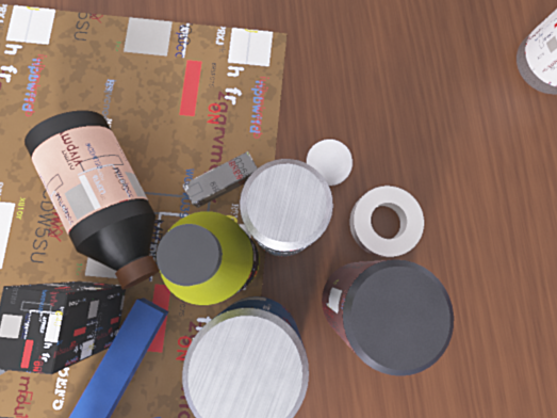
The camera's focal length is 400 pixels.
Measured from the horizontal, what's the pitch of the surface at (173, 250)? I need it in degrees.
0 degrees

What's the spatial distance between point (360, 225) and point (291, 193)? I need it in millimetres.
134 mm

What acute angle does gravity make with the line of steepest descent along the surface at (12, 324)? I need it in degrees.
90 degrees

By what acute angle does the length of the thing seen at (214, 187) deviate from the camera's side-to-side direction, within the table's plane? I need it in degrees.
28 degrees

